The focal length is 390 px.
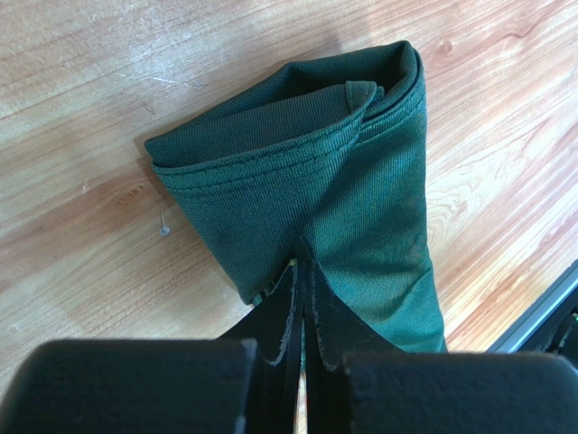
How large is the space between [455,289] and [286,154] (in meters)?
0.18

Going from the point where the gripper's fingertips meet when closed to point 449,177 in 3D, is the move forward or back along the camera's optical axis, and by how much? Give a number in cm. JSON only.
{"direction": "forward", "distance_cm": 4.7}

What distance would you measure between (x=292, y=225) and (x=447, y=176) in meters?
0.10

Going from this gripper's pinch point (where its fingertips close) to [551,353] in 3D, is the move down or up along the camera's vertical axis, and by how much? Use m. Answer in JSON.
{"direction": "down", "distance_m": 0.121}

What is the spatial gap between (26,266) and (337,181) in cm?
9.4

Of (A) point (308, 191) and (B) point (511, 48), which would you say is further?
(B) point (511, 48)

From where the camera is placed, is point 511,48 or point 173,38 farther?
point 511,48

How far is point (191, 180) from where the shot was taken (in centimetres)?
11.2

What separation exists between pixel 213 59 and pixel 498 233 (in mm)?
219

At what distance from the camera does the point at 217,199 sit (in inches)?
4.63

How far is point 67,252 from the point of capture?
0.359 ft

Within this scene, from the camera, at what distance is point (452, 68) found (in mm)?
167

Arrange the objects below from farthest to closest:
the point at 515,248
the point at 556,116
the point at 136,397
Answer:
1. the point at 515,248
2. the point at 556,116
3. the point at 136,397

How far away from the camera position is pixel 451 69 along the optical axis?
0.546 feet

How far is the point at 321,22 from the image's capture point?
0.12 meters

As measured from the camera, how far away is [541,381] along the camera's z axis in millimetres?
30

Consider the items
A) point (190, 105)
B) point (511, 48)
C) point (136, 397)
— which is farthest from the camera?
point (511, 48)

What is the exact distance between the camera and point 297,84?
0.13 meters

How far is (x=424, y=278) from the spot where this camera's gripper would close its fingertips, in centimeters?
7.7

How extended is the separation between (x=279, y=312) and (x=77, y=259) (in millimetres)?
61

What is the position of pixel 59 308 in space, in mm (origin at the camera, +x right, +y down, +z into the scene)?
(-66, 26, 114)

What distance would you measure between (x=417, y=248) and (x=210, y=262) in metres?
0.09

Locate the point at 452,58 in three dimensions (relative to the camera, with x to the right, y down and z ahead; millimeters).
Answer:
(70, -68, 165)

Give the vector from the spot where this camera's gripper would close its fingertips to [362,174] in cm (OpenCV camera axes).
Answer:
(2.0, -3.5, -1.2)

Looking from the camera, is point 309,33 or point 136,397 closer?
point 136,397

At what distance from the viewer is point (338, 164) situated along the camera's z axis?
126 millimetres

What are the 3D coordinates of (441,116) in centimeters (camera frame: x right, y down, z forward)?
(7.0, -4.6, 17.5)
